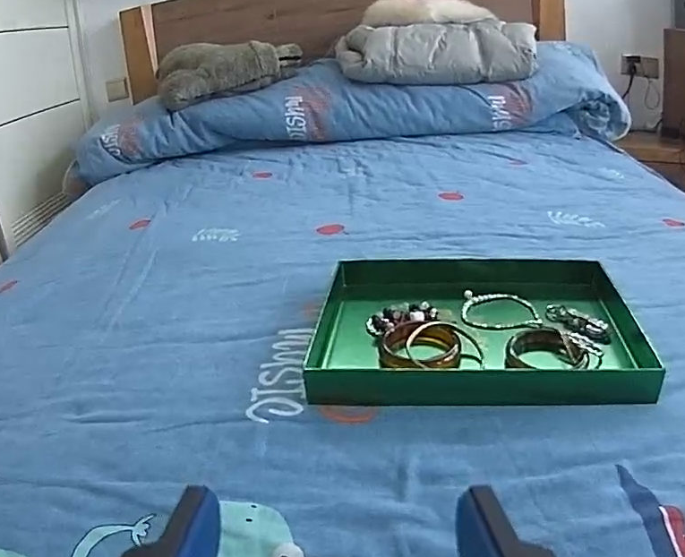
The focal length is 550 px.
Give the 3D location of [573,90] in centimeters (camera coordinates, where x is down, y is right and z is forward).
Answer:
(-54.8, 64.7, 140.4)

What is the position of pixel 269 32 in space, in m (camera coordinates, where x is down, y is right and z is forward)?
(-0.870, -0.252, 1.789)

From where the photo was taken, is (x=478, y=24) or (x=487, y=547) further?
(x=478, y=24)

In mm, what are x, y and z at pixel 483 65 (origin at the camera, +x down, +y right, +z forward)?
(-587, 377, 1388)

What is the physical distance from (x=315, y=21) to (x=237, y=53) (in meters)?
0.451

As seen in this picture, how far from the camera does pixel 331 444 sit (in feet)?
1.319

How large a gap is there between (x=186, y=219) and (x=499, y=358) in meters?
0.661

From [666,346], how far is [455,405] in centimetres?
24.0

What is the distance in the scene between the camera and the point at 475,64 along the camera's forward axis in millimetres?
1385

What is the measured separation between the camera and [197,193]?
3.692 ft

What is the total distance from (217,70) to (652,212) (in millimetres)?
1150

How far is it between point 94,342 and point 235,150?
39.19 inches

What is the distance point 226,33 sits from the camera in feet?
5.879

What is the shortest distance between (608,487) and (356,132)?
123.0 centimetres

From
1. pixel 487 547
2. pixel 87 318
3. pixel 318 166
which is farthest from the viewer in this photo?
pixel 318 166

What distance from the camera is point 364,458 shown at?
0.386 metres

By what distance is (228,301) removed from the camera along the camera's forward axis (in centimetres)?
63.8

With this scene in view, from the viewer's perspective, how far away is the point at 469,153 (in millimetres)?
1257

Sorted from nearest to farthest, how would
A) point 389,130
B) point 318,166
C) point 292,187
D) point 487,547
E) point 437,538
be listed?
point 487,547 → point 437,538 → point 292,187 → point 318,166 → point 389,130

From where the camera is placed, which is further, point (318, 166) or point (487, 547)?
point (318, 166)

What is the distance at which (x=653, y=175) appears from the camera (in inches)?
44.50

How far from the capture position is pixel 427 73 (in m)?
1.393

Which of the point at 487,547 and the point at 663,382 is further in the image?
the point at 663,382
